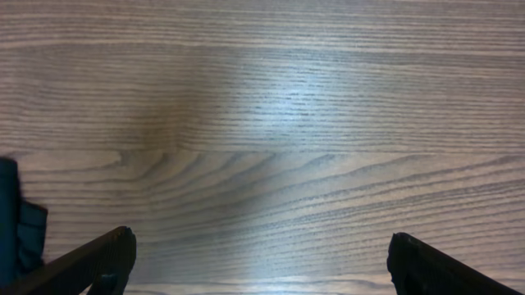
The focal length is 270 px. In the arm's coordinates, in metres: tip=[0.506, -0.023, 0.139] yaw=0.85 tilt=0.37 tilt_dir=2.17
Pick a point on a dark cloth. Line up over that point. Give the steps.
Dark cloth: pixel (22, 216)
Where the gripper would land: (247, 170)
Error right in the picture ~ -0.185 m
Error up in the picture ~ -0.036 m
Picture right, in the arm's axes = (cos(yaw), sin(yaw)) = (cos(0.85), sin(0.85)) = (0.660, 0.751)
Picture up, in the arm's axes = (-sin(yaw), cos(yaw)) = (-0.751, 0.660)
Move = error right * picture right + error up * picture up = -0.185 * (0.660, 0.751) + (-0.036) * (-0.751, 0.660) = (-0.095, -0.163) m
Goal = tip + move = (0.506, -0.023) + (-0.095, -0.163) = (0.411, -0.186) m
Distance to move = sqrt((-0.095)**2 + (-0.163)**2) = 0.189 m
Lined up to begin with (within 0.02 m)? 0.189 >= 0.02, so no
